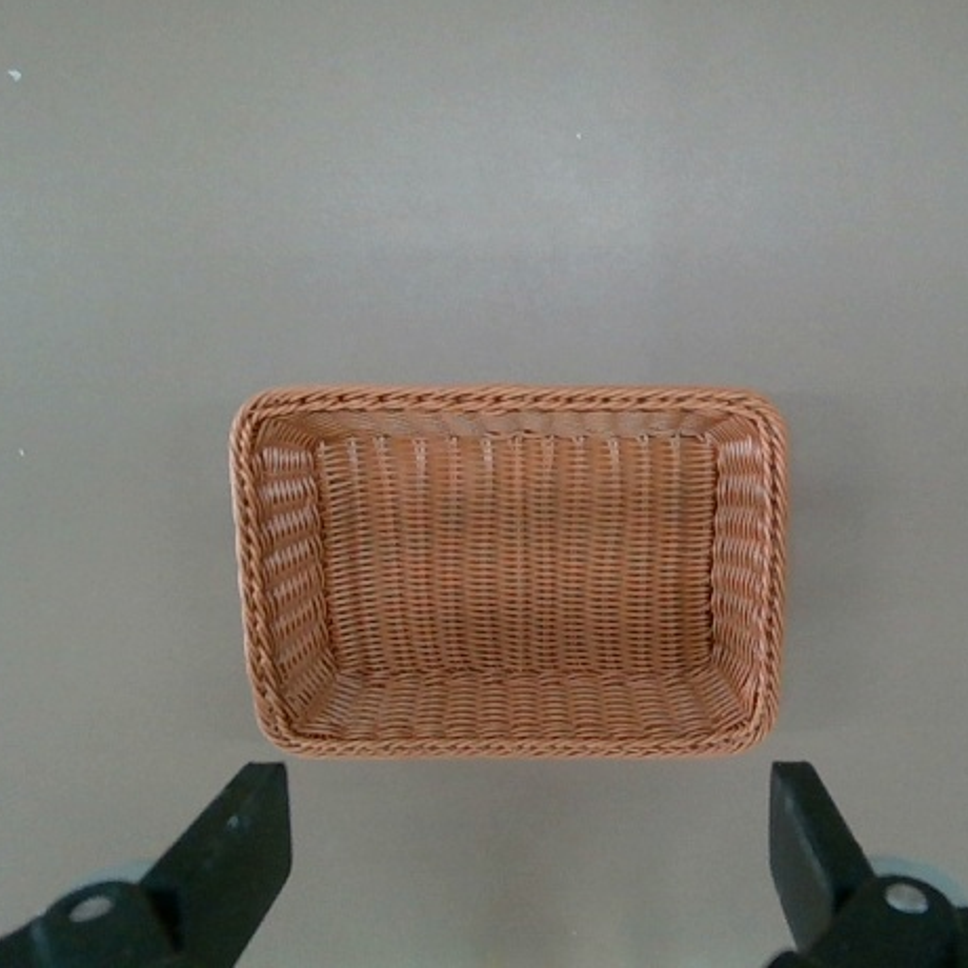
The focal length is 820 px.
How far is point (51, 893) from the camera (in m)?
0.606
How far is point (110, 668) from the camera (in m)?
0.580
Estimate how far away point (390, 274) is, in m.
0.538
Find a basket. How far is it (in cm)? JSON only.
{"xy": [489, 569], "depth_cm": 57.0}
